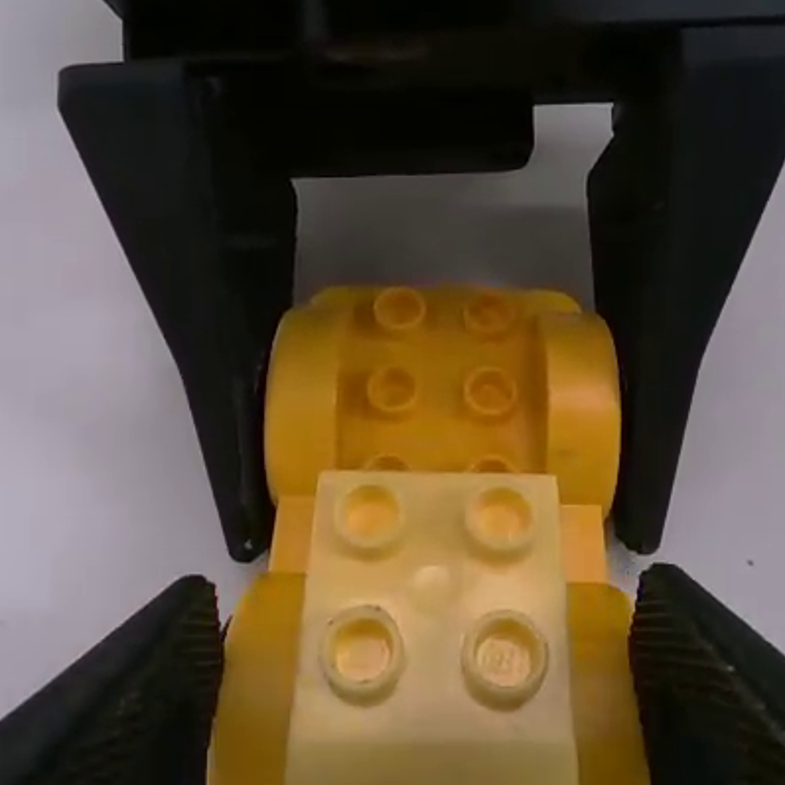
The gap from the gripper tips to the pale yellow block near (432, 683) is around 0.9 cm.
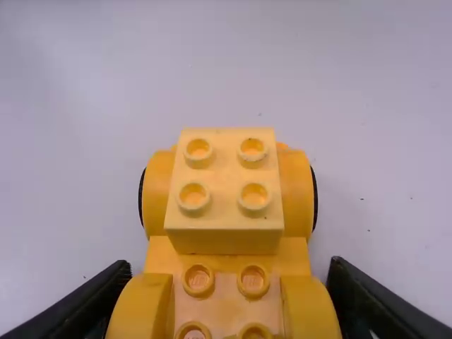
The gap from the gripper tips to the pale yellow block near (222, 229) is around 3.0 cm.
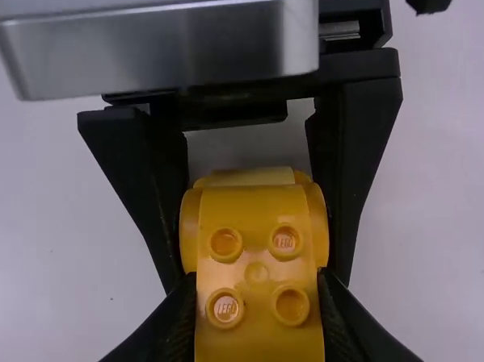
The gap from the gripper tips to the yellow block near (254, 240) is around 1.8 cm.
